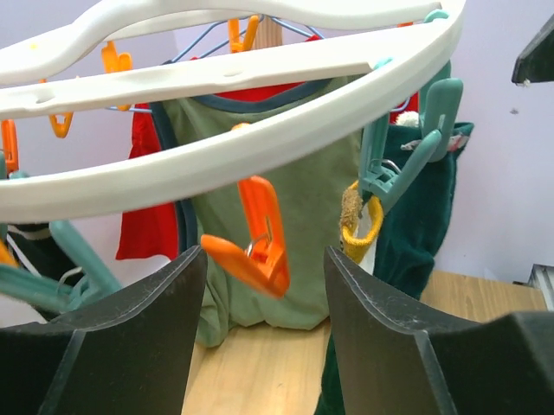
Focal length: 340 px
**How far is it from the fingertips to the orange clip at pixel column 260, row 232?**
1.3 centimetres

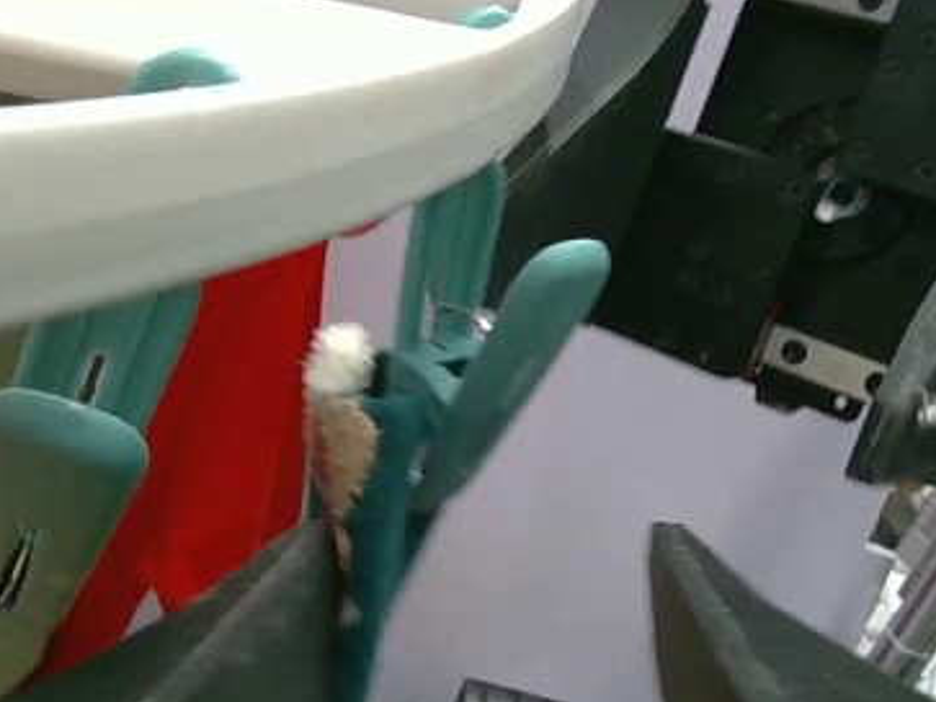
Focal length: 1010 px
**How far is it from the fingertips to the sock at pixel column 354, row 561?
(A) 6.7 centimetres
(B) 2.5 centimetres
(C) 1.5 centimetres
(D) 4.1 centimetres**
(B)

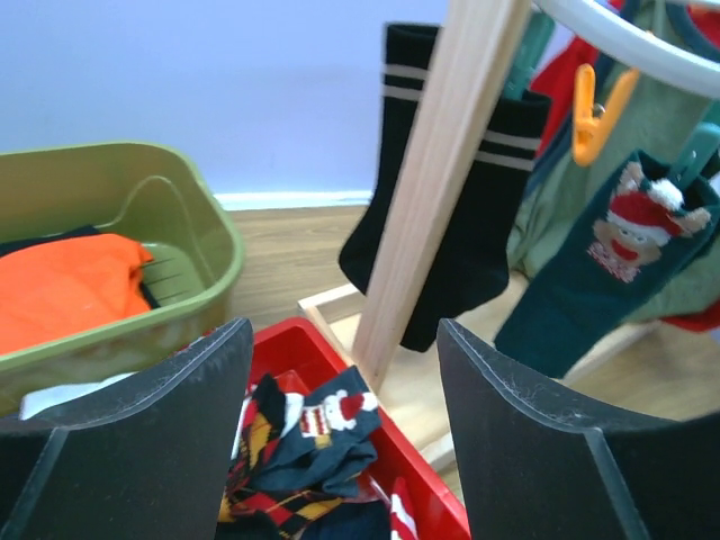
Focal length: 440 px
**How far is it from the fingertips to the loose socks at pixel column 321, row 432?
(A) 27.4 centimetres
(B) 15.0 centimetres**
(A)

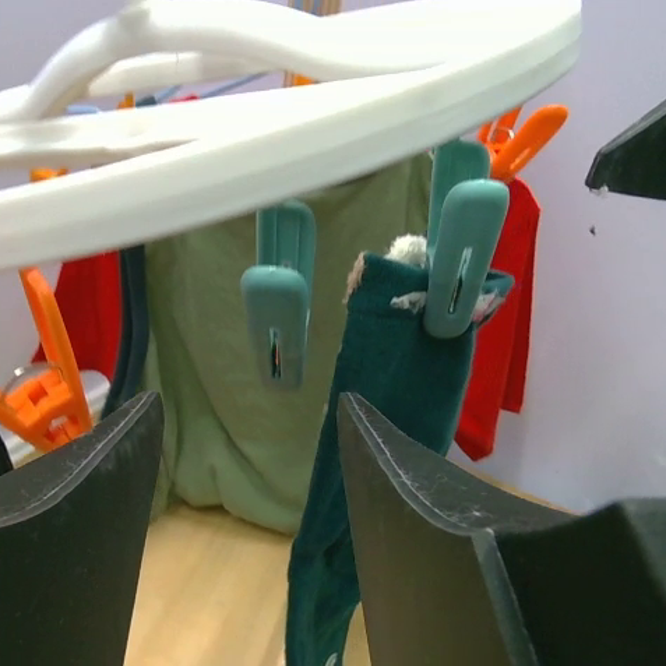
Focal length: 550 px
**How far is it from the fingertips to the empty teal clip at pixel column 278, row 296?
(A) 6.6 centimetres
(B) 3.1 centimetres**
(B)

